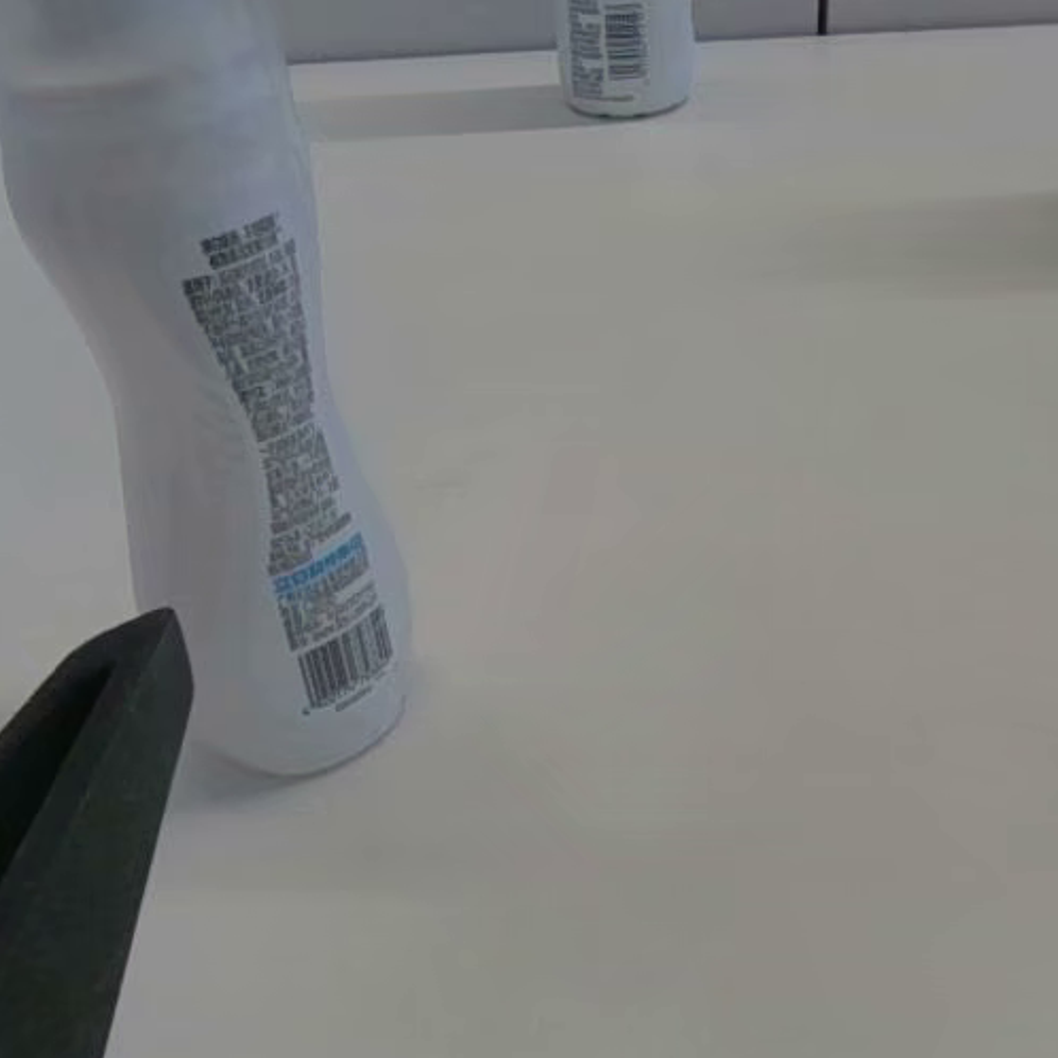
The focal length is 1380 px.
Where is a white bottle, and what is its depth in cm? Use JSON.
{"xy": [642, 86], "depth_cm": 50.1}
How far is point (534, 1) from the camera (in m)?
0.577
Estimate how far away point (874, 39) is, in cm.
57.2
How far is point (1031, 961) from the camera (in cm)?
21.1
